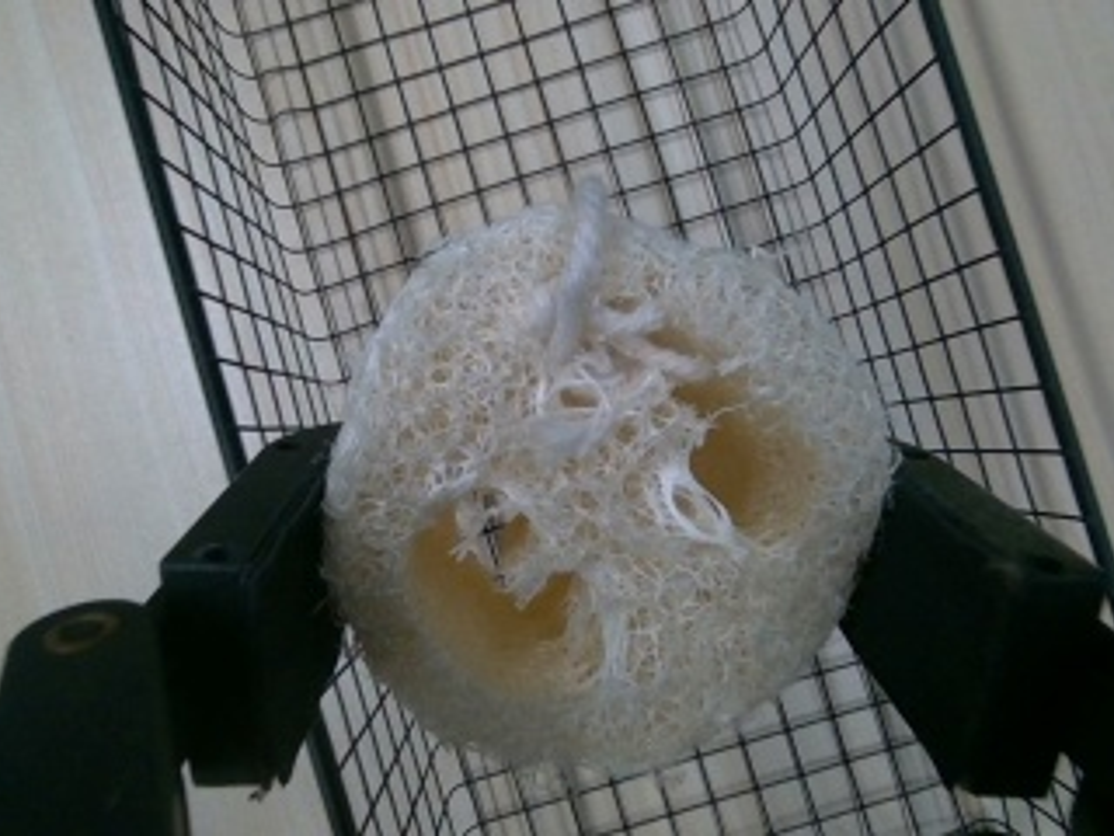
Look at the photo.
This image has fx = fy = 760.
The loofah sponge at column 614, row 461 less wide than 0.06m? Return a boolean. true
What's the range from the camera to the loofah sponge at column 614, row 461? 6.6cm
